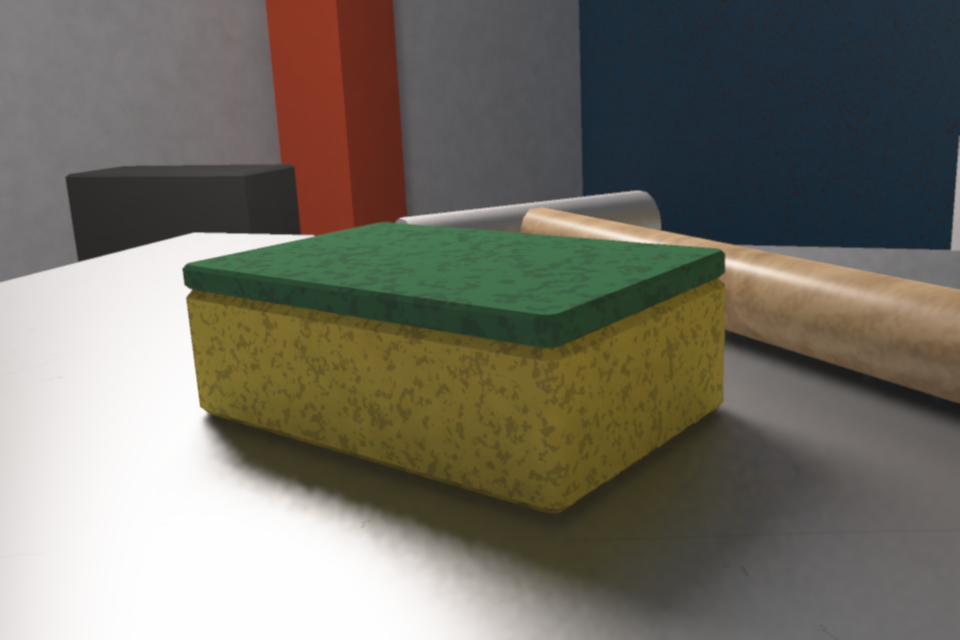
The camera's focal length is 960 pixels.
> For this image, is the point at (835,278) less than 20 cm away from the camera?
no
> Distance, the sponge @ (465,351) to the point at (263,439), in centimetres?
6.6
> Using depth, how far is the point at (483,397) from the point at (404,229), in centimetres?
9.9
